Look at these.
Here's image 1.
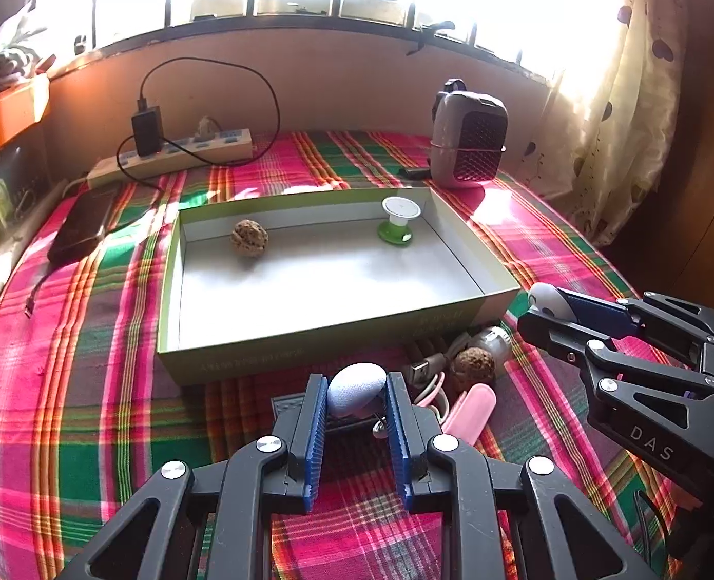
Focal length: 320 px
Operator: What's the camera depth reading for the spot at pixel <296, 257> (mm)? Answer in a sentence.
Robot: From the viewpoint of this photo, the spot at pixel <296, 257> is 254 mm away.
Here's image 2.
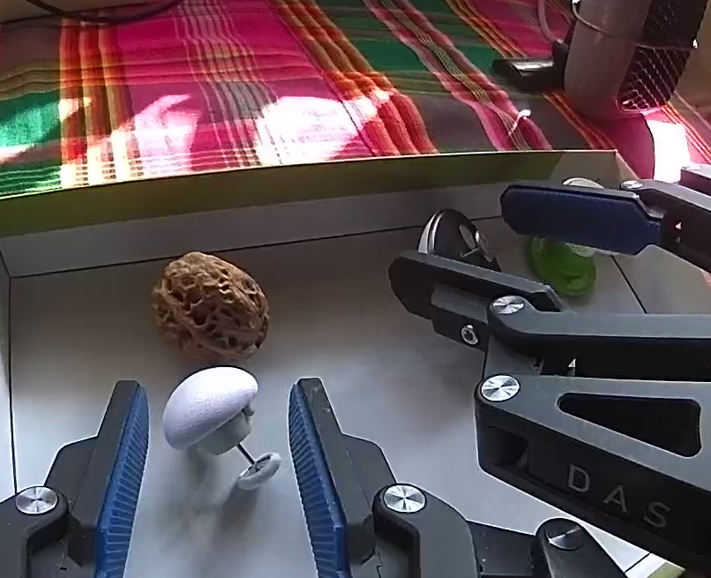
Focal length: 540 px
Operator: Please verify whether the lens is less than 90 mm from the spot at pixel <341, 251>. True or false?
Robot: false
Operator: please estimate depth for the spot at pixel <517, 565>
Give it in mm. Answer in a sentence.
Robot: From the viewpoint of this photo, the spot at pixel <517, 565> is 76 mm away.
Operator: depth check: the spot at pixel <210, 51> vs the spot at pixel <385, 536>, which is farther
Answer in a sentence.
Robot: Between the spot at pixel <210, 51> and the spot at pixel <385, 536>, the one lying at greater depth is the spot at pixel <210, 51>.
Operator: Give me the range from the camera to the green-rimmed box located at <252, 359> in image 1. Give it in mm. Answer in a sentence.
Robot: The distance between the camera and the green-rimmed box located at <252, 359> in image 1 comes out to 164 mm.
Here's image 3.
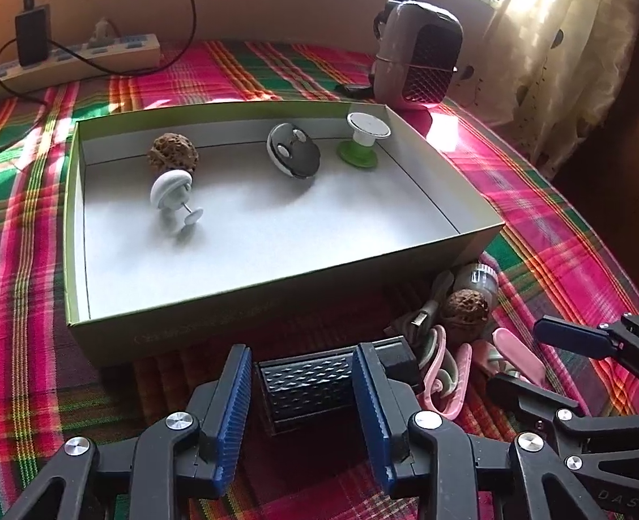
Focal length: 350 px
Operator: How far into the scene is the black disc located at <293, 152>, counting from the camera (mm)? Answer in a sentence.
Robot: The image puts the black disc located at <293, 152> at a depth of 220 mm.
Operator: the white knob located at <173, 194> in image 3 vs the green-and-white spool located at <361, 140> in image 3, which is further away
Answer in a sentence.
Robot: Between the white knob located at <173, 194> in image 3 and the green-and-white spool located at <361, 140> in image 3, the greater distance from the camera belongs to the green-and-white spool.
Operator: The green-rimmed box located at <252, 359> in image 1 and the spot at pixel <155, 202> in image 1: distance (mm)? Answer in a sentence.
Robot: The green-rimmed box located at <252, 359> in image 1 and the spot at pixel <155, 202> in image 1 are 264 mm apart.
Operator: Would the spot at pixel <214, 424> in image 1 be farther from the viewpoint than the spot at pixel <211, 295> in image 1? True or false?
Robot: false
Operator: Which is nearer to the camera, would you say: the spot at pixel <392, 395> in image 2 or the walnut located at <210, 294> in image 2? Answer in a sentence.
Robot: Looking at the spot at pixel <392, 395> in image 2 and the walnut located at <210, 294> in image 2, what sits nearer the lens is the walnut located at <210, 294> in image 2.
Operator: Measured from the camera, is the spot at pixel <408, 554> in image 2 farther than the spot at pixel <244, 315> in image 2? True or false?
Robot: false
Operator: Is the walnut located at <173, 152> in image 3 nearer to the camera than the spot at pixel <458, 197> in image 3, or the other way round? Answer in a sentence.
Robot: Of the spot at pixel <458, 197> in image 3 and the walnut located at <173, 152> in image 3, the shallower in depth is the walnut located at <173, 152> in image 3.
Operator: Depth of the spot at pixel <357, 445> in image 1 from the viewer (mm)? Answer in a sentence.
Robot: The spot at pixel <357, 445> in image 1 appears at a camera distance of 155 mm.
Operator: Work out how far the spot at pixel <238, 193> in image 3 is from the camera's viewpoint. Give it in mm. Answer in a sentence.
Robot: The spot at pixel <238, 193> in image 3 lies at roughly 206 mm from the camera.
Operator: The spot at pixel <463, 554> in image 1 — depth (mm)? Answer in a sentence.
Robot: The distance between the lens and the spot at pixel <463, 554> in image 1 is 40 mm.
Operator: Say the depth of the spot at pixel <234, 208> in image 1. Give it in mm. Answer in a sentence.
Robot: Looking through the camera, the spot at pixel <234, 208> in image 1 is about 249 mm away.
